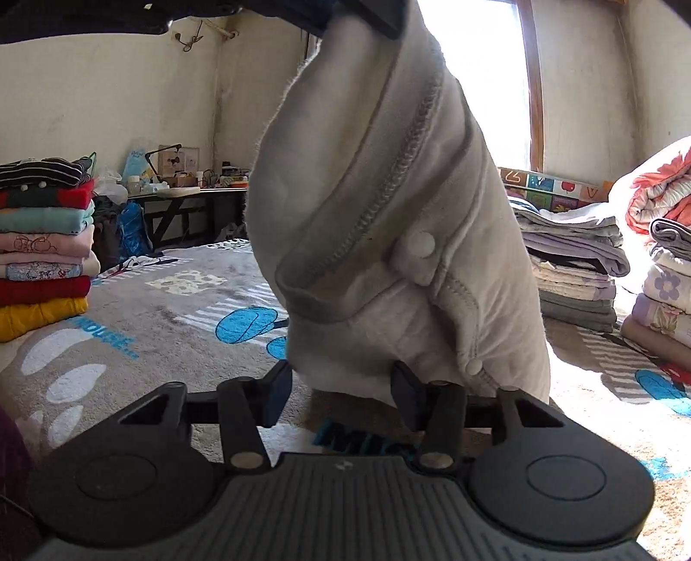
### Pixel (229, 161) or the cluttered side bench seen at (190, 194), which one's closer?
the cluttered side bench seen at (190, 194)

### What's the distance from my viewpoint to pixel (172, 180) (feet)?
about 5.7 feet

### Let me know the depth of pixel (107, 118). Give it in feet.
about 4.1 feet

